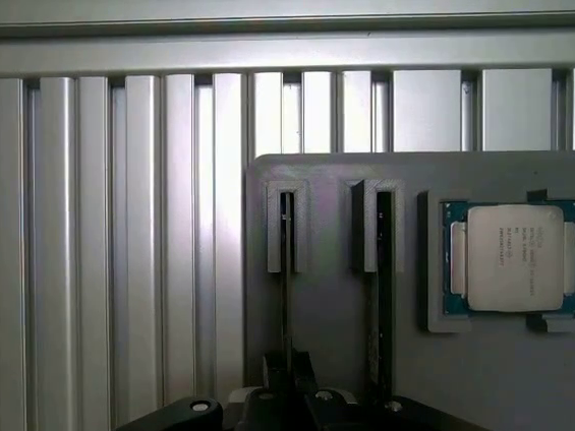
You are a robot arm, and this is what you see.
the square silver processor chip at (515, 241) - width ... 37mm
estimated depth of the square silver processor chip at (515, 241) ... 155mm
